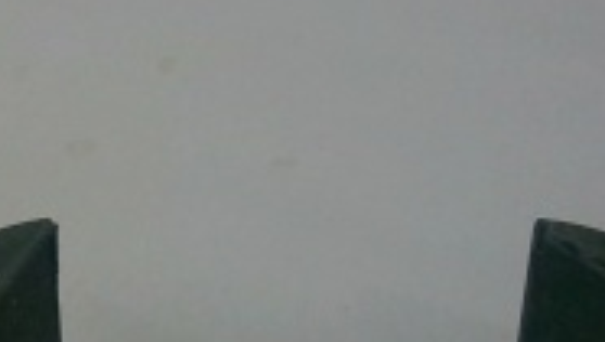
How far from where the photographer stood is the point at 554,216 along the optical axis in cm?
18.1

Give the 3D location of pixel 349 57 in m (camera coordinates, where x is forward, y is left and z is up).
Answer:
(0.229, -0.014, 0.036)

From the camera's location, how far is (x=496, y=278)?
6.60 inches

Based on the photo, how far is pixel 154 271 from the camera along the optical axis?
6.63 inches

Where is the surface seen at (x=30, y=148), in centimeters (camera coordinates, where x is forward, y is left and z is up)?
(20.0, 7.9, 0.7)

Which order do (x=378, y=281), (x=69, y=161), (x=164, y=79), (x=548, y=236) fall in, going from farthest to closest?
(x=164, y=79) → (x=69, y=161) → (x=378, y=281) → (x=548, y=236)

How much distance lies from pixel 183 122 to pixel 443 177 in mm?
75

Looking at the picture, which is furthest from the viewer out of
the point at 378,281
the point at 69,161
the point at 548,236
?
the point at 69,161

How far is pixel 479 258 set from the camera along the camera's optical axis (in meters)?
0.17

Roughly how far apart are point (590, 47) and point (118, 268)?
158mm

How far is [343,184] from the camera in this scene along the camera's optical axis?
0.620ft

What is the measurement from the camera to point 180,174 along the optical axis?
0.629 feet

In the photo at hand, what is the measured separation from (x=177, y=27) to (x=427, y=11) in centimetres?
8.4

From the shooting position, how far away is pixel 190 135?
203mm

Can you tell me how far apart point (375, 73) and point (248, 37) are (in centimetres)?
4.5

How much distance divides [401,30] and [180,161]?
0.09 metres

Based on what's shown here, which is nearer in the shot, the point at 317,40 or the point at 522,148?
the point at 522,148

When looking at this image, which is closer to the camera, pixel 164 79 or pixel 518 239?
pixel 518 239

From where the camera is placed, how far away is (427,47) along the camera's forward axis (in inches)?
9.12

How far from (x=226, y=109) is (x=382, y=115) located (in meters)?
0.04

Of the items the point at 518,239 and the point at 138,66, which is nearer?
the point at 518,239

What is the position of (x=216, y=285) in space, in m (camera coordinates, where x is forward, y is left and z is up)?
(0.166, 0.021, -0.027)

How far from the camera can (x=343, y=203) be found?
0.18 metres
